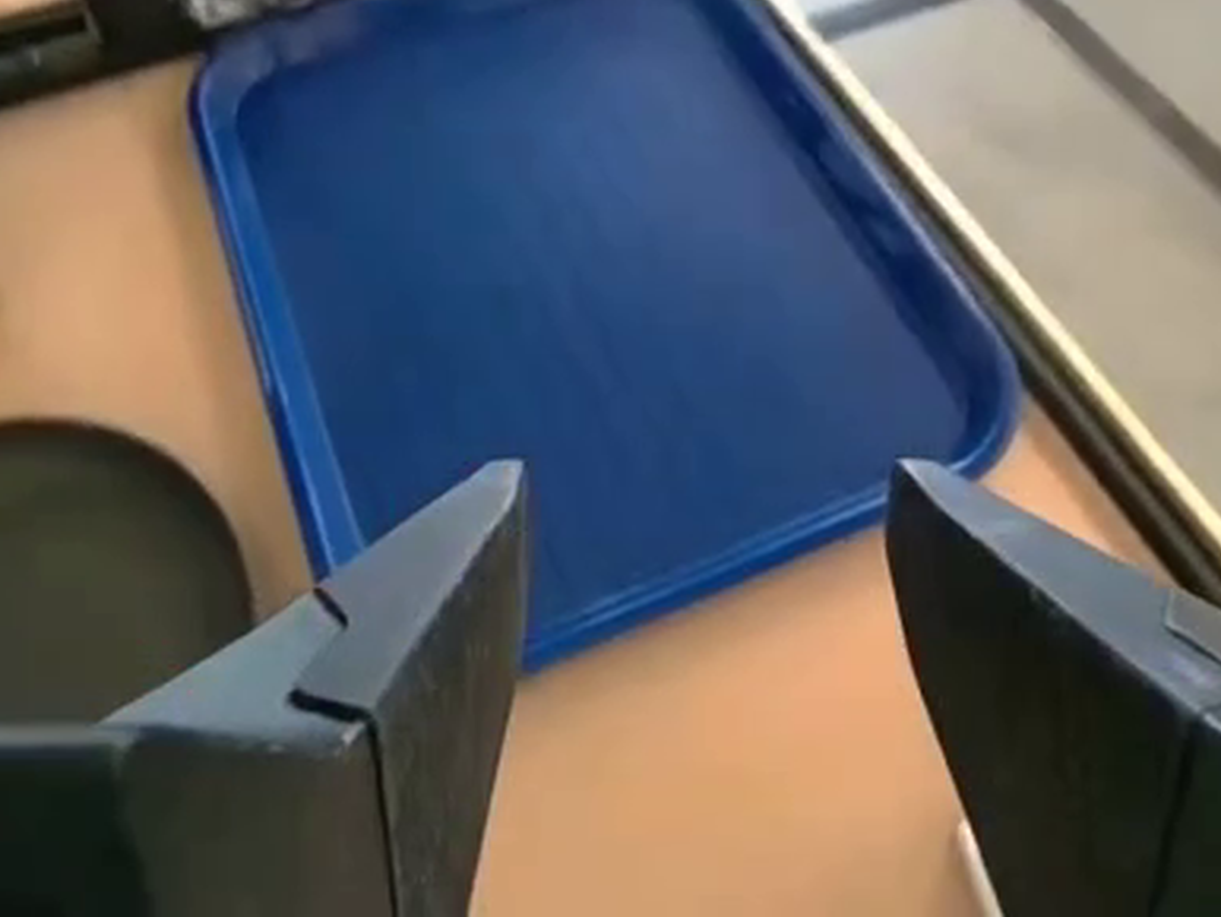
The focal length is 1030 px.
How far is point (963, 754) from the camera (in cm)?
9.0
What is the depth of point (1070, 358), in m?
0.540
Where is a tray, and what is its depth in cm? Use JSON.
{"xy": [596, 273], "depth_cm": 58.2}
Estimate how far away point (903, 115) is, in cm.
192.0
